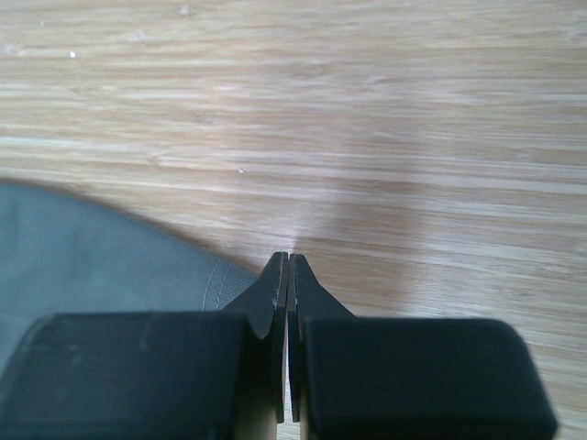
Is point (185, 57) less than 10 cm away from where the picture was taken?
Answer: No.
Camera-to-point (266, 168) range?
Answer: About 17 cm.
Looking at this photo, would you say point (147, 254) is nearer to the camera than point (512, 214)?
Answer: No.
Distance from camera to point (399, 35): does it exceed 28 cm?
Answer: No.
